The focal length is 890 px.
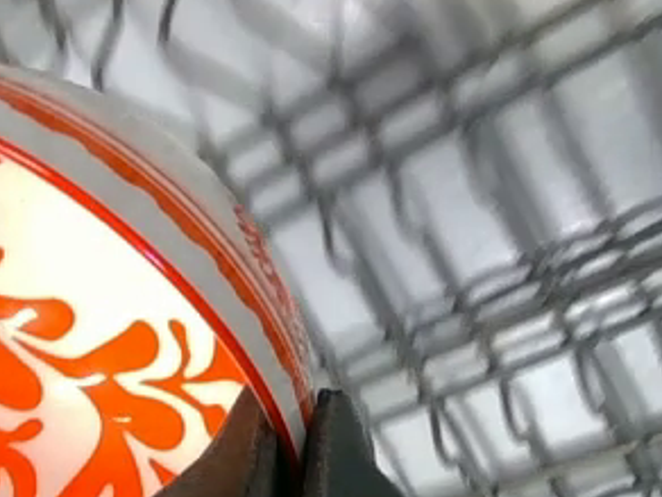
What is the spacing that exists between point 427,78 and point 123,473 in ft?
0.549

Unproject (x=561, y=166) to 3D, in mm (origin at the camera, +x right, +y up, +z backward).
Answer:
(74, 26, -288)

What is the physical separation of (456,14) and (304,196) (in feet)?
0.268

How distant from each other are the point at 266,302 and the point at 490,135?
0.603 feet

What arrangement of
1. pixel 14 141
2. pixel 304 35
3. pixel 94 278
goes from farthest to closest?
pixel 304 35, pixel 94 278, pixel 14 141

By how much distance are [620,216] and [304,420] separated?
0.194 m

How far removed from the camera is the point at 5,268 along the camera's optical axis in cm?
17.8

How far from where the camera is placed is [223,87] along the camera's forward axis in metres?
0.318

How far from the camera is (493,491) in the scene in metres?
0.331

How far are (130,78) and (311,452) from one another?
0.244 metres

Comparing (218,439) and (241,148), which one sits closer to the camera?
(218,439)

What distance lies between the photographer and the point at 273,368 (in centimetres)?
12.0

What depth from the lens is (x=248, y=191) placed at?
0.326 m

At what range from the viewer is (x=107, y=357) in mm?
185

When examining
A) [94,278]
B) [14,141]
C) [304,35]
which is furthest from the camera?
[304,35]

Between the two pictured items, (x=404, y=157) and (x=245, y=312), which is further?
(x=404, y=157)

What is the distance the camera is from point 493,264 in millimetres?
305

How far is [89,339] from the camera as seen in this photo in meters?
0.184

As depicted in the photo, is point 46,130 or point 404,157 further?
point 404,157

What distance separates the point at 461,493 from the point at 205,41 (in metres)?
0.192

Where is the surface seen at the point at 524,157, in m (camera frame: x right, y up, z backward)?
(0.063, 0.029, -0.291)

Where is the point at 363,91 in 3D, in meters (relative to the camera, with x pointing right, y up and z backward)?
(0.011, 0.052, -0.301)

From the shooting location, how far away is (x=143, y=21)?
0.321m
